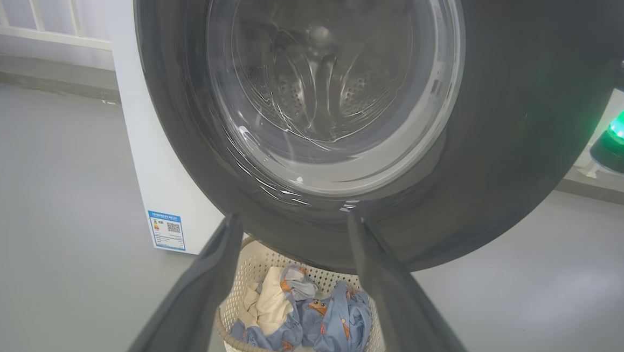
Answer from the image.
The image puts pixel (132, 320) at a depth of 461 millimeters.
The image puts pixel (131, 171) at a depth of 835 millimeters.
The image puts pixel (69, 237) at a depth of 583 millimeters.
